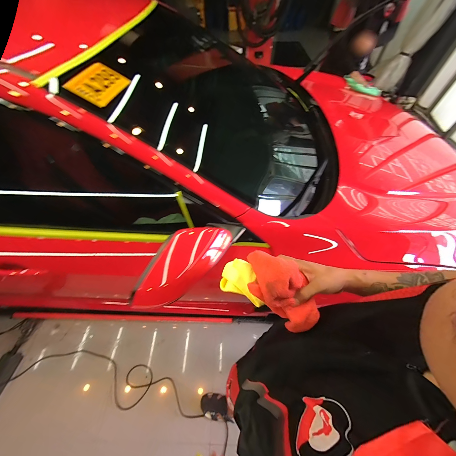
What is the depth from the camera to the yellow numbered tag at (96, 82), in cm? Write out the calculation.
Edge pixels: (62, 86), (130, 80)
Real size across the line of sight ≈ 18.4 cm
Size in the image = √((130 - 62)² + (86 - 80)²) = 68 px
Focal length ≈ 190 px
Depth = focal length · real size / size in the image = 190 · 18.4 / 68 = 51.4 cm
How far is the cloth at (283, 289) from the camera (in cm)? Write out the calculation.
Edge pixels: (248, 254), (317, 322)
Real size across the line of sight ≈ 17.6 cm
Size in the image = √((317 - 248)² + (322 - 254)²) = 97 px
Depth = focal length · real size / size in the image = 190 · 17.6 / 97 = 34.5 cm
